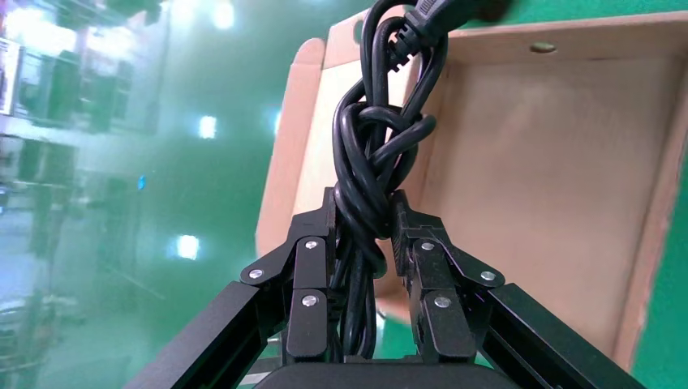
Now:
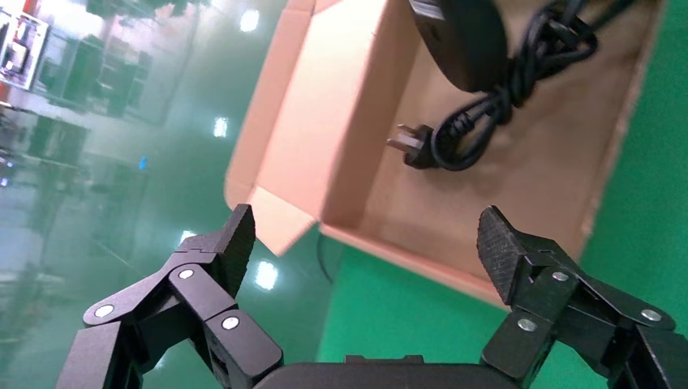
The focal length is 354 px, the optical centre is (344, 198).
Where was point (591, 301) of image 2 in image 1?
on the gripper
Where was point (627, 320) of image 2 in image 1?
on the gripper
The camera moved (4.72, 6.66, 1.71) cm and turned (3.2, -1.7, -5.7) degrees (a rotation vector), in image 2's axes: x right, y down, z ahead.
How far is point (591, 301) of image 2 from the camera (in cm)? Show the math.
Same point in image 1: it moves with the camera, so can't triangulate
Depth ~ 10.3 cm
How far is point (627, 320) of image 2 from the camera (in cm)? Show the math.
Same point in image 1: it moves with the camera, so can't triangulate
Depth ~ 9.2 cm
